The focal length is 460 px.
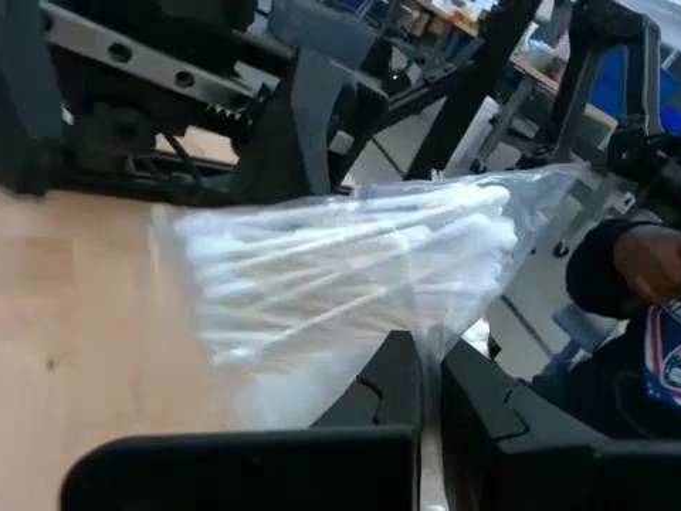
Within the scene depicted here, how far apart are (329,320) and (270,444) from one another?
75mm

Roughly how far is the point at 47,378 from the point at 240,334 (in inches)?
9.26

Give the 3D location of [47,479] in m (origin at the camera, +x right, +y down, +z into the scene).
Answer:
(-0.149, 0.115, 0.246)

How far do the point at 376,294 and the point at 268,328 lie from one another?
0.027 metres

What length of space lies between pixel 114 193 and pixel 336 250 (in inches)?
15.34

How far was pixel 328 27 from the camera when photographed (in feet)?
2.892

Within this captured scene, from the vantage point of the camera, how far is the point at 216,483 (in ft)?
0.122

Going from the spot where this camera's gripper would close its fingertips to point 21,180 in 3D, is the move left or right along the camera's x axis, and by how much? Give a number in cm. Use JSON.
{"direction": "left", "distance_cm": 7.7}

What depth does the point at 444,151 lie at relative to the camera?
56.8cm

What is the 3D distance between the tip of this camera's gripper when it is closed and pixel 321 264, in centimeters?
3.1

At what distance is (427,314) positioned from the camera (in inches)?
4.20

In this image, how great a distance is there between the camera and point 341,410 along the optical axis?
2.57 inches

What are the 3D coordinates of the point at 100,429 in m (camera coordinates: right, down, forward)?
(-0.138, 0.100, 0.275)

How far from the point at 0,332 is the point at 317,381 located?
0.904 feet

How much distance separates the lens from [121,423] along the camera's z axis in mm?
283

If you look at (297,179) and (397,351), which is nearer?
(397,351)

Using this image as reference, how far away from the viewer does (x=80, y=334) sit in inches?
12.50

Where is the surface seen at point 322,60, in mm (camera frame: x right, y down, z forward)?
(-6, -69, 165)

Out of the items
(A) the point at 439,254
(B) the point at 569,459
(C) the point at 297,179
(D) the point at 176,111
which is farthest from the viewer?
(D) the point at 176,111

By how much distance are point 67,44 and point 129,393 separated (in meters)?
0.223

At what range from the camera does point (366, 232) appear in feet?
0.373

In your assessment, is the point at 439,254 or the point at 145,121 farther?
the point at 145,121

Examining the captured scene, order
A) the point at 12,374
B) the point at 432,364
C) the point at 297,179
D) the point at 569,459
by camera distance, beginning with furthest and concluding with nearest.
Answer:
the point at 12,374 > the point at 297,179 > the point at 432,364 > the point at 569,459

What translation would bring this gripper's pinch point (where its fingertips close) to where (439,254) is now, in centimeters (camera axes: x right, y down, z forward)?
(0.4, -2.0, 0.3)

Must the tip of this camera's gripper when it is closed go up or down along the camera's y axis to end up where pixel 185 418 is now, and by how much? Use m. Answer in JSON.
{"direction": "down", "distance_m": 0.084}

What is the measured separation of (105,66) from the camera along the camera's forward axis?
156mm

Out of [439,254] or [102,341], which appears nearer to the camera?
[439,254]
